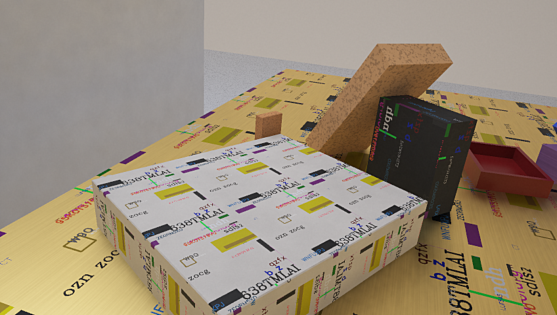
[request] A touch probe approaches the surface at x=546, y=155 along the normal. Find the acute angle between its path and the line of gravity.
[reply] Approximately 90 deg.
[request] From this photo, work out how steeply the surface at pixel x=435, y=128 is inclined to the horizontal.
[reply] Approximately 90 deg.
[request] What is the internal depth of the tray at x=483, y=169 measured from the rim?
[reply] Approximately 19 mm.
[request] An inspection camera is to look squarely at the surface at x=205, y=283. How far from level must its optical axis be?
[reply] Approximately 90 deg.
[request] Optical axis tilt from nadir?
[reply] Approximately 66 deg.
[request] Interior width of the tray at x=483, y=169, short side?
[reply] Approximately 79 mm.
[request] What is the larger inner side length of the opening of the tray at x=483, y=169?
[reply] Approximately 113 mm.
